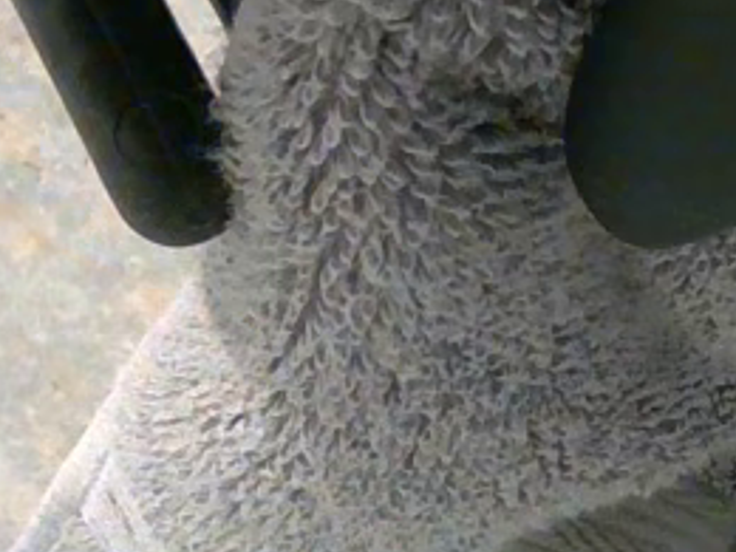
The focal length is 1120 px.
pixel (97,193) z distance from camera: 27.3 inches
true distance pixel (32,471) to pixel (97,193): 6.9 inches
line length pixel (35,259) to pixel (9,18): 5.6 inches
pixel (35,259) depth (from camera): 27.3 inches
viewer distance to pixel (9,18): 26.2 inches
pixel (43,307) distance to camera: 27.5 inches
